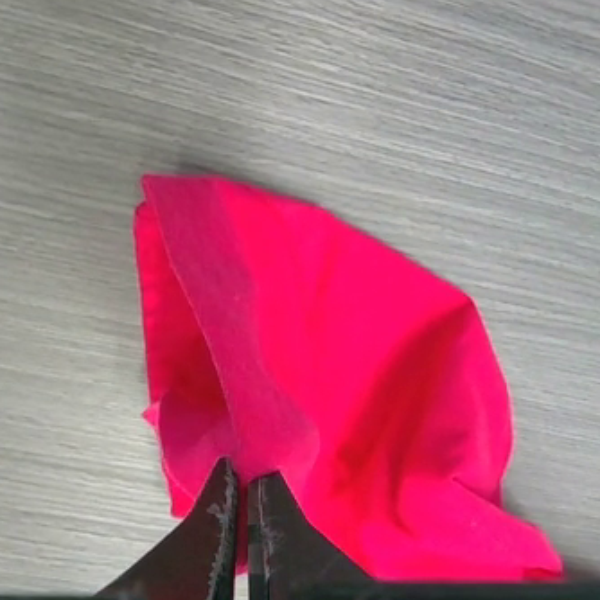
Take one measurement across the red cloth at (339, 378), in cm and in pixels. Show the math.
Actual size ≈ 15.5 cm
Edges: (150, 378), (502, 378)
Size in the image = 502 - 150 = 352 px
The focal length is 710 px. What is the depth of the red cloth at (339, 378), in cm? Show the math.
Depth = focal length * actual size / size in the image = 710 * 15.5 / 352 = 31.3 cm
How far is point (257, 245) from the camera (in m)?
0.28
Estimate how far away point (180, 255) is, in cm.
26.9
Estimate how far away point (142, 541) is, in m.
0.33
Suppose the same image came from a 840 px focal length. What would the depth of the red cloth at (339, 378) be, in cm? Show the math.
Depth = focal length * actual size / size in the image = 840 * 15.5 / 352 = 37.0 cm
